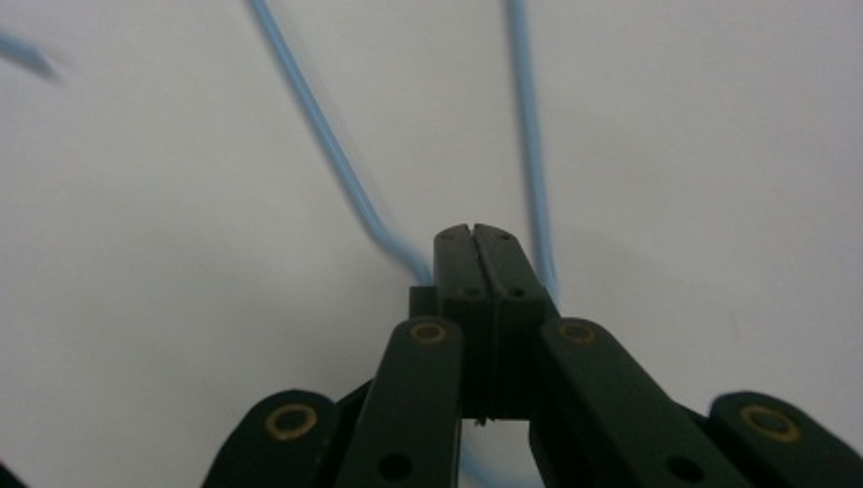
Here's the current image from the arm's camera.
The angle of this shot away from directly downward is 4°.
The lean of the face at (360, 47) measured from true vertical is 90°.
